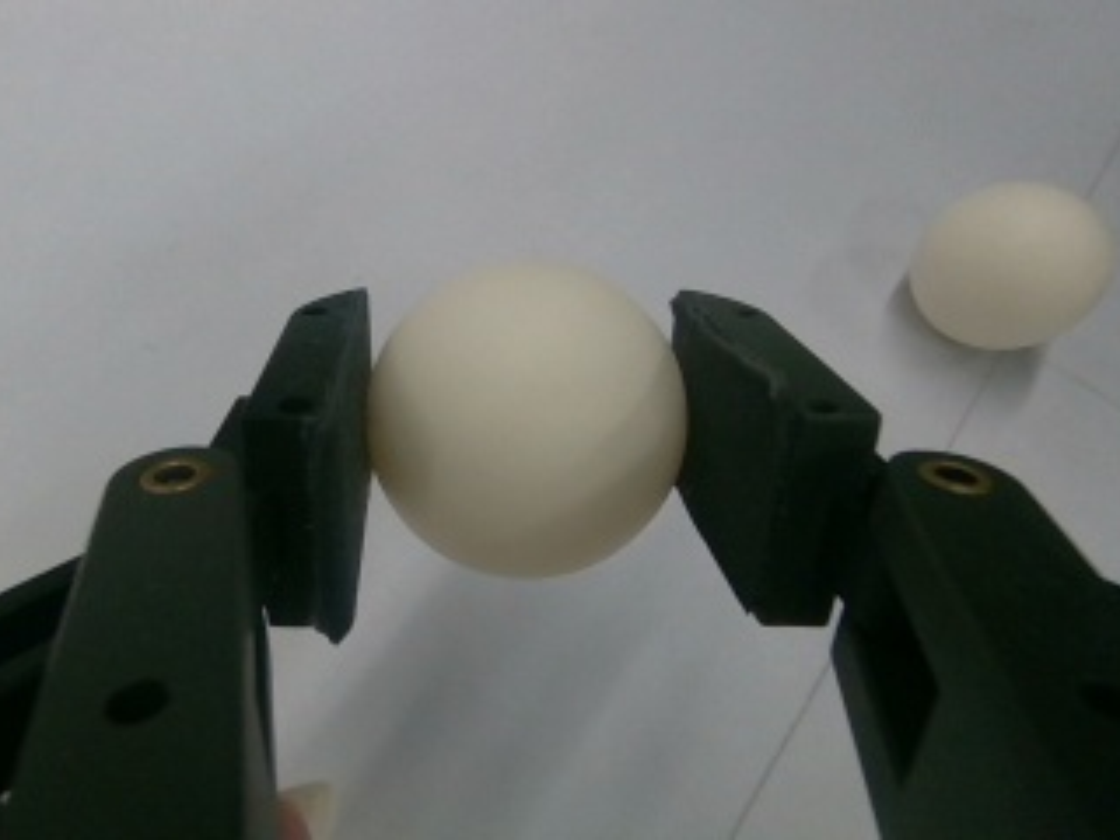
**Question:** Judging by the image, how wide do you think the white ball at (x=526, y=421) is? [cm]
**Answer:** My estimate is 4.4 cm.

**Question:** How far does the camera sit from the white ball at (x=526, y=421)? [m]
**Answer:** 0.095 m from the camera.

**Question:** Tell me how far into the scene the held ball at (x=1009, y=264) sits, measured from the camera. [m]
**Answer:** Close to 0.170 m.

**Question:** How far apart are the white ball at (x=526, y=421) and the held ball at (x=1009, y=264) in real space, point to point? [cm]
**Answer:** Best guess: 14.2 cm.

